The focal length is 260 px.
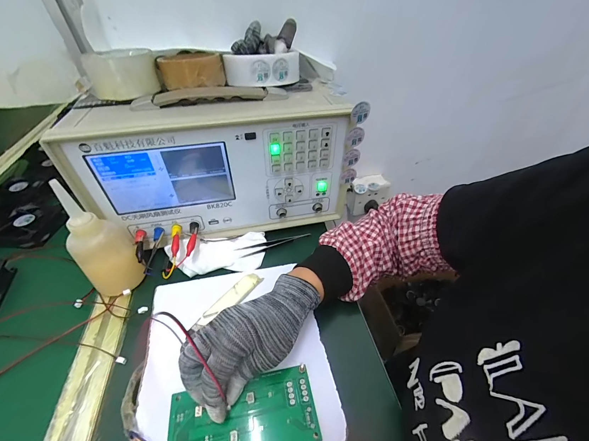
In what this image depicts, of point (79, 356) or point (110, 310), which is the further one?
point (110, 310)

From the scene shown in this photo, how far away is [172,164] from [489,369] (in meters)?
0.368

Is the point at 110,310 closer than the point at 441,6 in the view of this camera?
No

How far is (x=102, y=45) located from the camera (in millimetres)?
370

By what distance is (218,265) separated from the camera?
0.384m

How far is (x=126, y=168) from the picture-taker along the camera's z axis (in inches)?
12.59

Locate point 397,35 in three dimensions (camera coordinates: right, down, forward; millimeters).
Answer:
(123, -221, 314)

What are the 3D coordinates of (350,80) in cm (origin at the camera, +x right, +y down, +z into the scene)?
(9.7, -24.3, 45.7)

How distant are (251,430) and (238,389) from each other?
36 millimetres

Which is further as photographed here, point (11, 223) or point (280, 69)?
point (11, 223)

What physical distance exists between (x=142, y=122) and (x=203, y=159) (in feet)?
0.249

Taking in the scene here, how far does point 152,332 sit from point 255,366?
13.8 centimetres

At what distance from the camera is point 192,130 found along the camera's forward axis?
30.3 centimetres

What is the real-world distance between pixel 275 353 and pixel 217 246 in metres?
0.199

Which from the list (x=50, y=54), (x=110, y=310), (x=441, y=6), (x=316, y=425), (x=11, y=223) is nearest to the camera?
(x=316, y=425)

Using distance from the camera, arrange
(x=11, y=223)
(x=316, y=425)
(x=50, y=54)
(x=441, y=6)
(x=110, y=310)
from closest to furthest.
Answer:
(x=316, y=425) → (x=441, y=6) → (x=110, y=310) → (x=50, y=54) → (x=11, y=223)

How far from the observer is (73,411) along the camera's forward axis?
0.266m

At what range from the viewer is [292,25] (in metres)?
0.381

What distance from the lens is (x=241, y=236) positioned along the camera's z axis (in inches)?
16.42

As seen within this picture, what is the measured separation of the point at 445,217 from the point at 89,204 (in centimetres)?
42.7

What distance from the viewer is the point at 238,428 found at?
24.3cm

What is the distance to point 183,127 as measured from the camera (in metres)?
0.299

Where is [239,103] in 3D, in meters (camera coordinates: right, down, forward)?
(-0.071, -0.151, 0.341)
